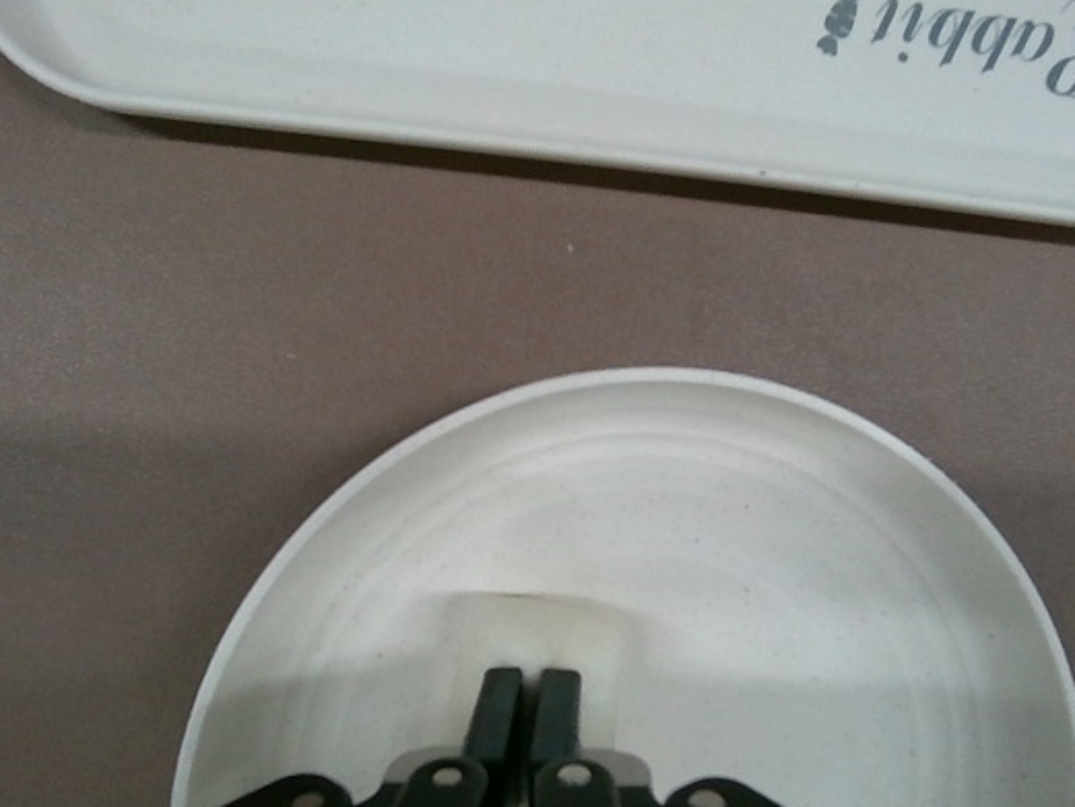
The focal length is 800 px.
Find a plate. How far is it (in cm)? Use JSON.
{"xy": [787, 611], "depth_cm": 18.8}
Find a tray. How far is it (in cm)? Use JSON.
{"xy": [1038, 81], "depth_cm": 19.8}
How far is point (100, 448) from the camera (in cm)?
17.9
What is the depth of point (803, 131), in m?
0.192
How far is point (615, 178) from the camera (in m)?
0.190
